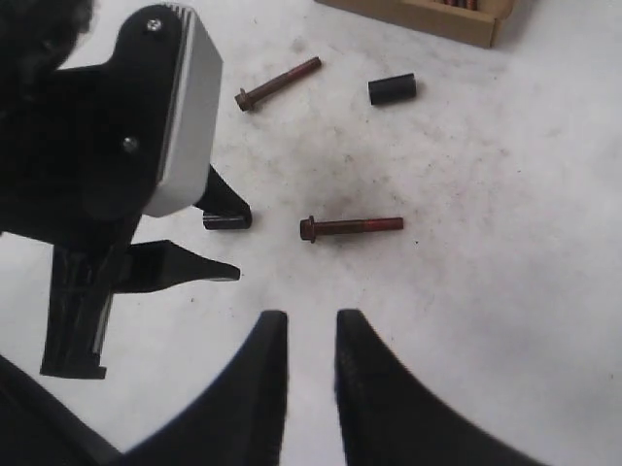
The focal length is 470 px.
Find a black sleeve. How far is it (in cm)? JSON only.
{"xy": [391, 89], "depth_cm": 34.6}
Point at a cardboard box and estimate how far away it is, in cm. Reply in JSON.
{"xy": [428, 15], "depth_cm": 33.6}
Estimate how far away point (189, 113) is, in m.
0.15
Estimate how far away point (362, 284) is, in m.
0.34
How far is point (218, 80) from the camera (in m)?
0.17
